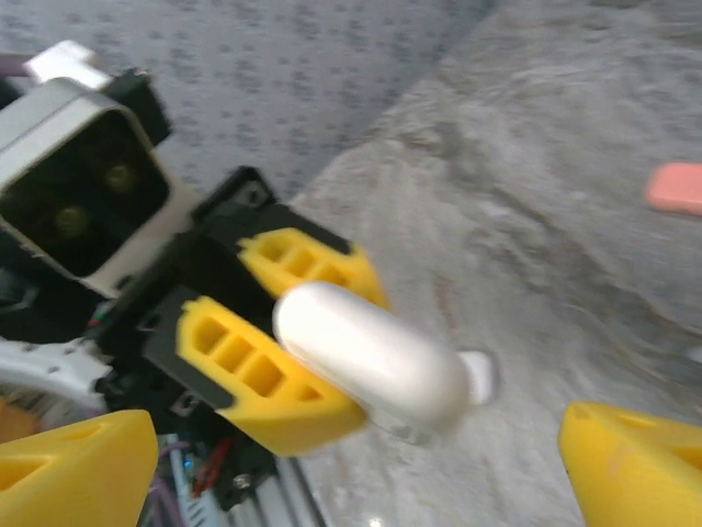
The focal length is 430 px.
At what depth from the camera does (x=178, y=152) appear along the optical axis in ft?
2.041

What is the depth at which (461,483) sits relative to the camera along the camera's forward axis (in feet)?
1.049

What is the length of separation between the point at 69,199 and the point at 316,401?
0.281 feet

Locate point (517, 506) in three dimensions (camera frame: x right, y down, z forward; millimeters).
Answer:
(114, 168, 294)

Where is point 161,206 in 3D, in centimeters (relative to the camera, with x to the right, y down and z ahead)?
(-6.3, -1.9, 14.1)

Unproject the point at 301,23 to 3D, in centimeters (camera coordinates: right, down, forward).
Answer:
(-7.5, -34.9, 61.9)

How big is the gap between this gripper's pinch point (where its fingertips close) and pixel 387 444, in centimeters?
30.1

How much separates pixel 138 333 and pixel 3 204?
67mm

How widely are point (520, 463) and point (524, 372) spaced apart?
0.226ft

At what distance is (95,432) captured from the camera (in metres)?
0.079

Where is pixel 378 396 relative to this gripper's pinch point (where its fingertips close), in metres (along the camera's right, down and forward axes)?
(0.006, -0.002, 0.015)

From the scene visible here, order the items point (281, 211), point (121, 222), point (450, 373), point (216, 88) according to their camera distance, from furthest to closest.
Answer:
point (216, 88) → point (281, 211) → point (121, 222) → point (450, 373)

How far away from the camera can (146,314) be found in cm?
15.3

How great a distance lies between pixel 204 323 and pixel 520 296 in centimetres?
31.3

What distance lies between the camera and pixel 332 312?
0.377 feet

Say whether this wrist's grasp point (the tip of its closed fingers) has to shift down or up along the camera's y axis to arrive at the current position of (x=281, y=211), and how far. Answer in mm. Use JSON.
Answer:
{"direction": "up", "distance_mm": 55}

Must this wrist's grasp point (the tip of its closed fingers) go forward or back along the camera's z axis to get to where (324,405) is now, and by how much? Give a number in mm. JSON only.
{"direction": "forward", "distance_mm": 26}

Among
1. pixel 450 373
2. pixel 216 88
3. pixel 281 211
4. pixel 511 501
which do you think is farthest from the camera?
pixel 216 88

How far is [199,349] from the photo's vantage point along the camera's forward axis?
13.1 cm

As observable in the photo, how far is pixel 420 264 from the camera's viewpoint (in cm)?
46.2

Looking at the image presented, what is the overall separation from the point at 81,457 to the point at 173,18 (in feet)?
2.013

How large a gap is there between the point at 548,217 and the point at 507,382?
0.167 metres

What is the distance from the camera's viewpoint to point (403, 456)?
1.166 ft

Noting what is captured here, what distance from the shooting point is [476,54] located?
63.4 centimetres

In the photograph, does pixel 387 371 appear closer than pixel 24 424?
Yes

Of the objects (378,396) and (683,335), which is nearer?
(378,396)

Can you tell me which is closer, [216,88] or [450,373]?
[450,373]
